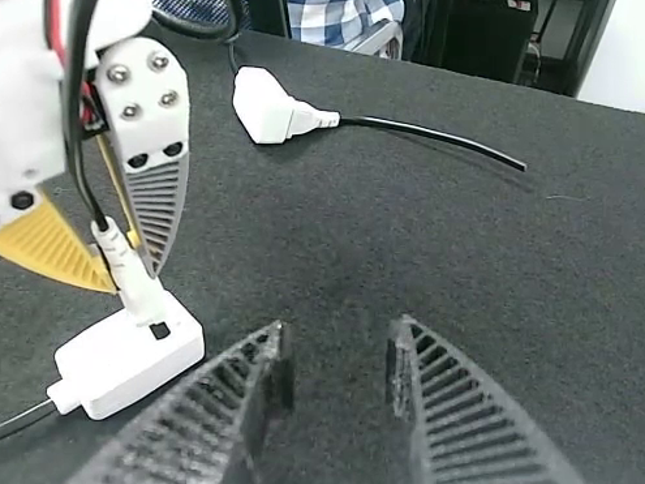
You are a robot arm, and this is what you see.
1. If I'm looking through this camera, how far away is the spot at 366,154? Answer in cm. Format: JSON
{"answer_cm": 33.7}
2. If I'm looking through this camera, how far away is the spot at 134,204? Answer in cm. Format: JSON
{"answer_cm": 17.3}
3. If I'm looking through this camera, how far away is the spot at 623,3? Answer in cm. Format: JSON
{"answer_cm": 146.8}
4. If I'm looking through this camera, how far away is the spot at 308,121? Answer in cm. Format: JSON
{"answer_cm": 34.5}
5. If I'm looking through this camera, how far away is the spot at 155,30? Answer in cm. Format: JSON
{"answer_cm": 43.8}
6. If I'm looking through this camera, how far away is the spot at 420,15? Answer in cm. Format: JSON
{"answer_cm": 106.1}
